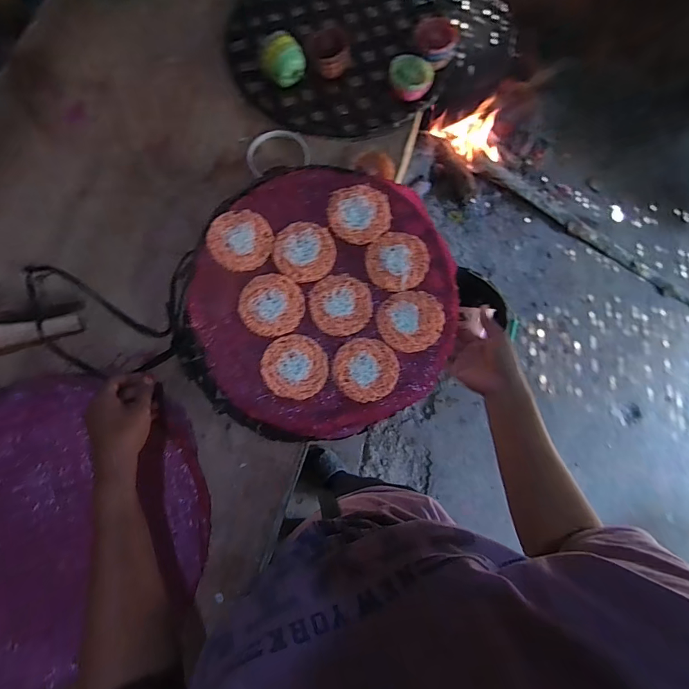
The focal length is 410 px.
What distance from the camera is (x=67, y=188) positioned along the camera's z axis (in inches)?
22.74

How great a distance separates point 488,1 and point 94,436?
5.694 ft

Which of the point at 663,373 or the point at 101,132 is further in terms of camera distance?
the point at 663,373

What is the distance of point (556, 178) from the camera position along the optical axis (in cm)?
181.5

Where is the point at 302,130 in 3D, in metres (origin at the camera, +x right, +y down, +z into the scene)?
(-0.068, -0.336, 0.648)

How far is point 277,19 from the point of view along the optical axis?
687 millimetres

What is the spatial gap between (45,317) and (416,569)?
1.735ft

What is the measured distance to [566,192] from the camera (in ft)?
5.764

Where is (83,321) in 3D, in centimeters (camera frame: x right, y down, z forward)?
(-35.5, -3.1, 54.0)

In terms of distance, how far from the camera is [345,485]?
1163 mm

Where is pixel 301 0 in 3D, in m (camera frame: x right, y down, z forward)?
(-0.074, -0.571, 0.692)

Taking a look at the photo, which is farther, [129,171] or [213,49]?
[213,49]

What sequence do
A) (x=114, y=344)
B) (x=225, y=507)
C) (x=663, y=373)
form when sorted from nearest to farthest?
1. (x=225, y=507)
2. (x=114, y=344)
3. (x=663, y=373)

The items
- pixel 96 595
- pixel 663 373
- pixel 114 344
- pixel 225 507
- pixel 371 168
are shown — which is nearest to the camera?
pixel 96 595

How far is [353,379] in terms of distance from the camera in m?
0.511

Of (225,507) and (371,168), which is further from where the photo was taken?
(371,168)

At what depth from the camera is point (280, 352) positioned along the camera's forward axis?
50.8 cm

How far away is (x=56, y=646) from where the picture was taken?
0.434 m

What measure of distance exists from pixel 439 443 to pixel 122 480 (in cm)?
121.6

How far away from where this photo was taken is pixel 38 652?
1.405 feet

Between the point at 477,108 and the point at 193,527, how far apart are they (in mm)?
1683

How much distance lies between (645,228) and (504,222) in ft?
1.939

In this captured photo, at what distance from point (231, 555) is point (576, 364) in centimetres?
149.5
